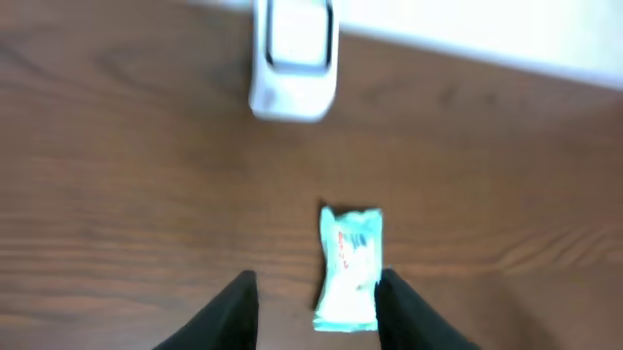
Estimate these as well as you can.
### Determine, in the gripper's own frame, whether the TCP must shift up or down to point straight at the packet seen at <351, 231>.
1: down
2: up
1

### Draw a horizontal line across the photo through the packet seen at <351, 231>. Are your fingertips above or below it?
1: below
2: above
1

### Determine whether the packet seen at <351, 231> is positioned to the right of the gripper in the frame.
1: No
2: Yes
2

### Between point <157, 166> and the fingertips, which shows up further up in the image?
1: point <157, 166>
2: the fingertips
1

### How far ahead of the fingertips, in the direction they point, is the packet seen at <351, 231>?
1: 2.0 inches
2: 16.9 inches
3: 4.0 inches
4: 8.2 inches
4

